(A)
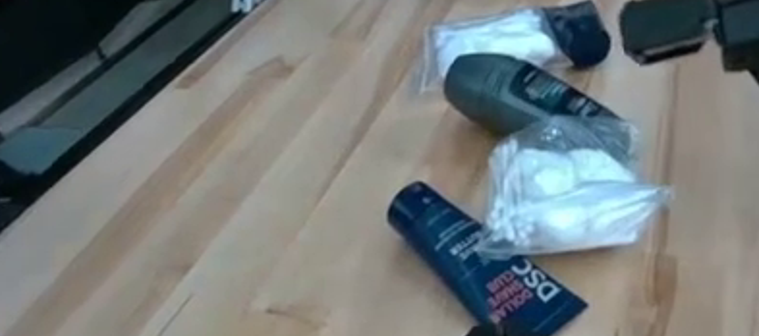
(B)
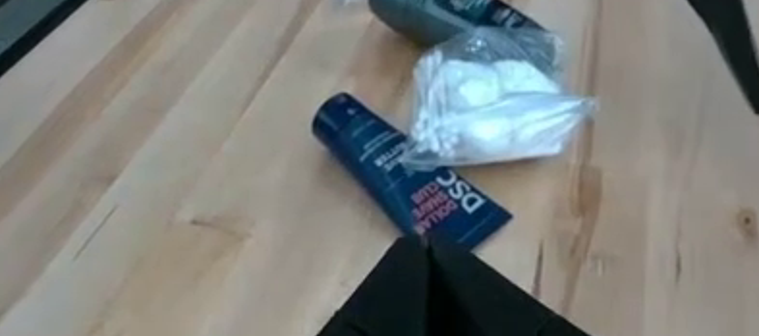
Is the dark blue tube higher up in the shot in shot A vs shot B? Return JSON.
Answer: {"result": "no"}
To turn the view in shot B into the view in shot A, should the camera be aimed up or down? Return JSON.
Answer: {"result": "up"}
